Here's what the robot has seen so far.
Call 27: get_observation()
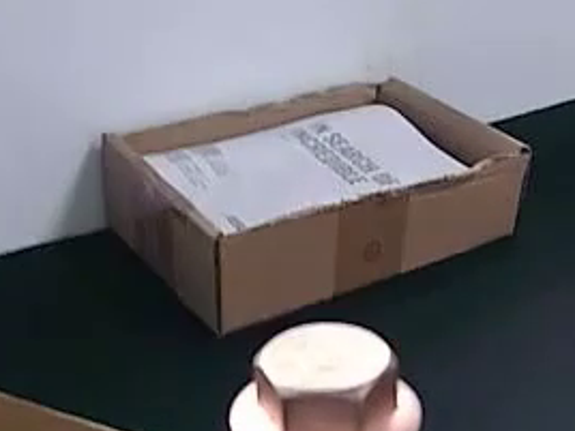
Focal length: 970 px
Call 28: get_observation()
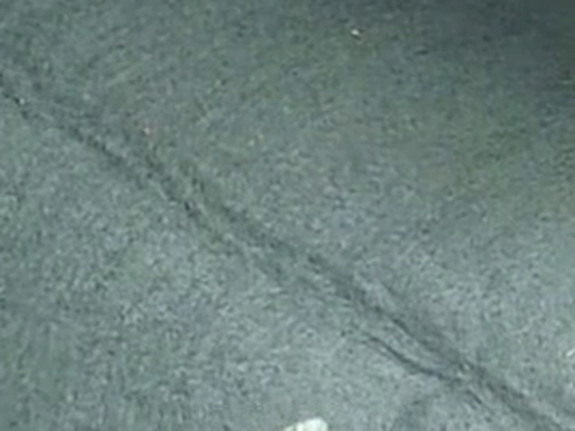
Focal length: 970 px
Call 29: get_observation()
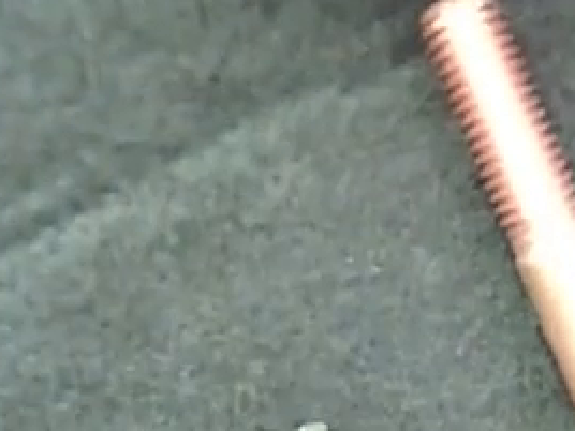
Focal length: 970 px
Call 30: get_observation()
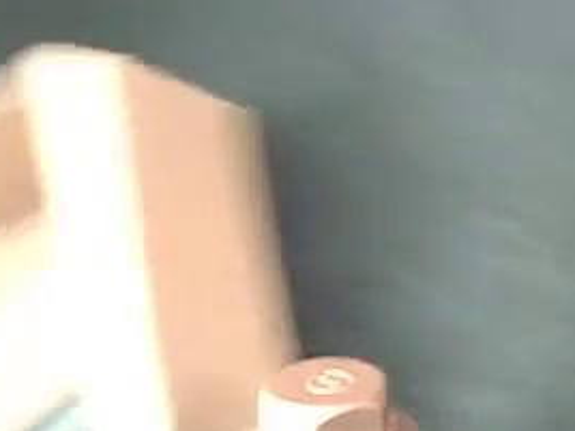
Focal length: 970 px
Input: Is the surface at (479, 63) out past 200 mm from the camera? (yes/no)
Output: no
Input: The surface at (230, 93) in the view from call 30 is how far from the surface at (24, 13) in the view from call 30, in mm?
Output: 57
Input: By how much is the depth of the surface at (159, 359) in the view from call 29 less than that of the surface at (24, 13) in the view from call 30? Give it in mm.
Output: 60
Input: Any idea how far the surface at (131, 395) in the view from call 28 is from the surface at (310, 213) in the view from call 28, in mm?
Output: 65
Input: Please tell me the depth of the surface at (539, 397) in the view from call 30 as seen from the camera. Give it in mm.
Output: 151
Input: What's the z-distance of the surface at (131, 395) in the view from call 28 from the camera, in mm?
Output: 205
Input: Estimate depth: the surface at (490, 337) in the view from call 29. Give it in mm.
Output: 154
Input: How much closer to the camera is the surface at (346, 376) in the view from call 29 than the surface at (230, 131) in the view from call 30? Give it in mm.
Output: 28
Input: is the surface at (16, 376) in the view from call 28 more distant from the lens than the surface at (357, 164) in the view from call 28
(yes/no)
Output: no
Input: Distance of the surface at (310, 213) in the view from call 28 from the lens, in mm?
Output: 242
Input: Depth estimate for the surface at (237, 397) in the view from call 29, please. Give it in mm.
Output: 159
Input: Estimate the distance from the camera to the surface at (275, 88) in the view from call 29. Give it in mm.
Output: 156
